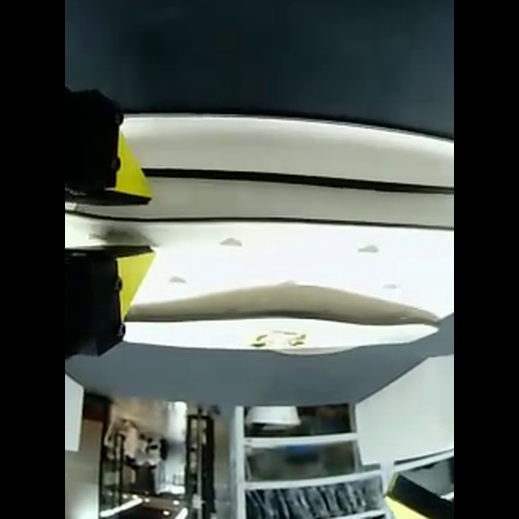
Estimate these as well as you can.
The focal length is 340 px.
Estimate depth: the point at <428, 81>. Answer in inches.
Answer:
4.4
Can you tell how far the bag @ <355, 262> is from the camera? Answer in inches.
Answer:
4.7
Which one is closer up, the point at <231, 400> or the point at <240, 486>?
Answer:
point at <231, 400>
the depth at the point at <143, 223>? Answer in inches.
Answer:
4.1
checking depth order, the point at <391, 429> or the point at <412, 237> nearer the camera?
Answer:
point at <412, 237>
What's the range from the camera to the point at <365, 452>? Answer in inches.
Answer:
22.6
